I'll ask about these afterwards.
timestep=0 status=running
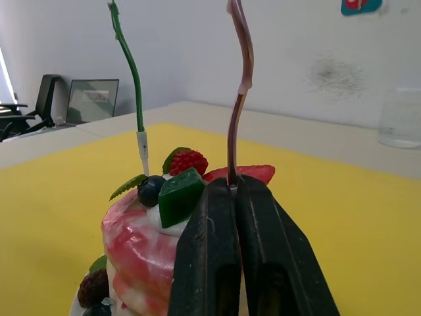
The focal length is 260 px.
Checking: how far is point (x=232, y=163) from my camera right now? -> Depth: 0.106 m.
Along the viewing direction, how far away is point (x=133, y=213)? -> Roughly 0.125 m from the viewpoint.
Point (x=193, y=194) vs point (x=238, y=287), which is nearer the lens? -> Point (x=238, y=287) is the nearer one.
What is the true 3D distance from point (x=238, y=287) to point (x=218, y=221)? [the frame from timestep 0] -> Just about 0.016 m.
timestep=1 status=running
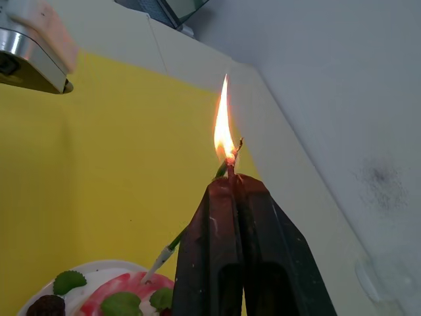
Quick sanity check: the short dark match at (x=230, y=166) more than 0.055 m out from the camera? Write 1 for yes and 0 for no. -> 1
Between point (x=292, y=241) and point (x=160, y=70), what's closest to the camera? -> Point (x=292, y=241) is in front.
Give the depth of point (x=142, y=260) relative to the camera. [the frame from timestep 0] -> The depth is 0.105 m.
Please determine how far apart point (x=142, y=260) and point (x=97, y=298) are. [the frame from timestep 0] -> Just about 0.065 m.
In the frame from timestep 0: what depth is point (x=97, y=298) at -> 0.144 m.
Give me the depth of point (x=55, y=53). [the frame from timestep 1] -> 0.144 m or so.
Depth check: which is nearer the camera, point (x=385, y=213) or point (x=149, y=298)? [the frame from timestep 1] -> Point (x=149, y=298) is closer.
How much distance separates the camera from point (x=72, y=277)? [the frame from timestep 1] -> 0.168 m.
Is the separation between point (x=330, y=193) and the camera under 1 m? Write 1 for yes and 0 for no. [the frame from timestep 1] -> 1
